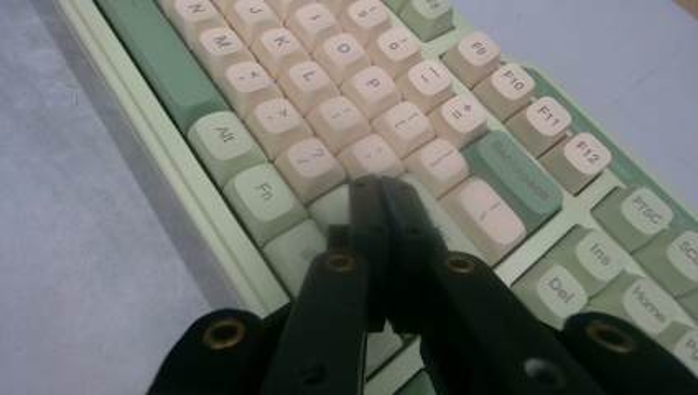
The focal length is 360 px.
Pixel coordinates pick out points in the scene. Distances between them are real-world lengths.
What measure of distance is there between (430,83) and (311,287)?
0.319 feet

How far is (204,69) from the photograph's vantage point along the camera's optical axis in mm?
128

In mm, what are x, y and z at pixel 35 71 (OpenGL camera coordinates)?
(-124, 50, -141)

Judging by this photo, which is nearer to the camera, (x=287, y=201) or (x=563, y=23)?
(x=287, y=201)

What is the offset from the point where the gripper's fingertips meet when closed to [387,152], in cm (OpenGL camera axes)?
(0.4, 2.2, -0.7)

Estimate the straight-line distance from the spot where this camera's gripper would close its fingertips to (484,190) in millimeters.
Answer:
38

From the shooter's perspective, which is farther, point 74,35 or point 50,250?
point 74,35

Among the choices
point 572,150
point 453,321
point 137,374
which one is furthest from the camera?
point 572,150

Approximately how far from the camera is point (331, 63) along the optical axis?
0.134m

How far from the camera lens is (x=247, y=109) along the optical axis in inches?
4.73

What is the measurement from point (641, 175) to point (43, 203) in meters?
0.217

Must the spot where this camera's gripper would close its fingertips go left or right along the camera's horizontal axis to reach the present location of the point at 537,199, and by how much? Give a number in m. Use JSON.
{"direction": "right", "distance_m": 0.054}

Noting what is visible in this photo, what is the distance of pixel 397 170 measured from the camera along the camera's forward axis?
0.120 metres

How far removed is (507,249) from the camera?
0.375ft

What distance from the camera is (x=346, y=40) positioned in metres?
0.138

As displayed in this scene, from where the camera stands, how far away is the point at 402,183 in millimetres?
95

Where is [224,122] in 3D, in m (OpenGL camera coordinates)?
(-0.040, 0.024, -0.115)

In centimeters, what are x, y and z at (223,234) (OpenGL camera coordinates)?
(-3.7, -1.1, -10.6)

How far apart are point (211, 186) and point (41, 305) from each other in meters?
0.061

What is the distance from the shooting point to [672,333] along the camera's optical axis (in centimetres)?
10.8

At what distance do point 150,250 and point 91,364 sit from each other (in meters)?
0.036

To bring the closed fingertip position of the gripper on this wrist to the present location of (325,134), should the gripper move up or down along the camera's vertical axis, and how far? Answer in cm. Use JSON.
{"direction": "up", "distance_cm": 2.8}

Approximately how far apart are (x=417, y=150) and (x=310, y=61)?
0.167 ft

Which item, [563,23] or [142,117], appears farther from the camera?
[563,23]

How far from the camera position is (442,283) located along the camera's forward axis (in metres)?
0.066

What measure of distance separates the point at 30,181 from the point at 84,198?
0.019 meters

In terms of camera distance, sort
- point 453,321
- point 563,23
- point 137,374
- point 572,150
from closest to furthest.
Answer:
point 453,321 → point 137,374 → point 572,150 → point 563,23
